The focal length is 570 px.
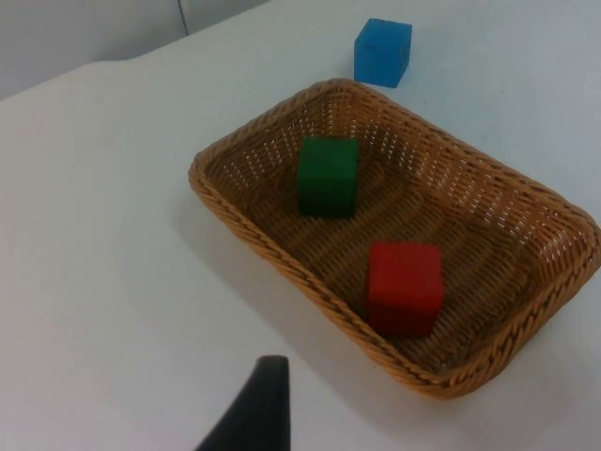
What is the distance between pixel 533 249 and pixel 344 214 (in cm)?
15.6

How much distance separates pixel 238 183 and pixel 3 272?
0.721ft

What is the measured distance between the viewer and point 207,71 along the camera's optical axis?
687 mm

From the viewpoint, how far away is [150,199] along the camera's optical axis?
556 millimetres

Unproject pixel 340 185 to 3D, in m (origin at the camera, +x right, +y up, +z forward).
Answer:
(0.030, 0.042, 0.477)

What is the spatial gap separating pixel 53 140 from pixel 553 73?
1.797 feet

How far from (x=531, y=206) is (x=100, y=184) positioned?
1.308 feet

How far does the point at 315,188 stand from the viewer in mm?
482

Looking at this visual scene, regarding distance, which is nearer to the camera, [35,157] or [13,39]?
[35,157]

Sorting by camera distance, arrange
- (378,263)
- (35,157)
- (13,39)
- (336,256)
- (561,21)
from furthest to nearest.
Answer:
(561,21)
(13,39)
(35,157)
(336,256)
(378,263)

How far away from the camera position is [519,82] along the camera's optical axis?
63.4cm

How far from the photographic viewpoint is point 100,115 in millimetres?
647

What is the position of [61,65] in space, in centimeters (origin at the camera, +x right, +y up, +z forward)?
(-29.1, 20.5, 69.6)

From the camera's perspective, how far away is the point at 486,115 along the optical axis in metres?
0.602

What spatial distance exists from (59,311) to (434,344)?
0.993 ft

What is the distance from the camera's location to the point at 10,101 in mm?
673

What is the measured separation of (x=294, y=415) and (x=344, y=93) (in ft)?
0.982

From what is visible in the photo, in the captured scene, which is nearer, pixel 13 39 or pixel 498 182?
pixel 498 182

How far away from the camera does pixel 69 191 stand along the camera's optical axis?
57.0cm

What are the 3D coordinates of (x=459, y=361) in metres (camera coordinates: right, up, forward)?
(0.112, -0.090, 0.416)

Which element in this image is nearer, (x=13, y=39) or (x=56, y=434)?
(x=56, y=434)

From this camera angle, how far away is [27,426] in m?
0.416

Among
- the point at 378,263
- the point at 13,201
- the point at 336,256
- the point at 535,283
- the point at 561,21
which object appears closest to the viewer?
the point at 378,263
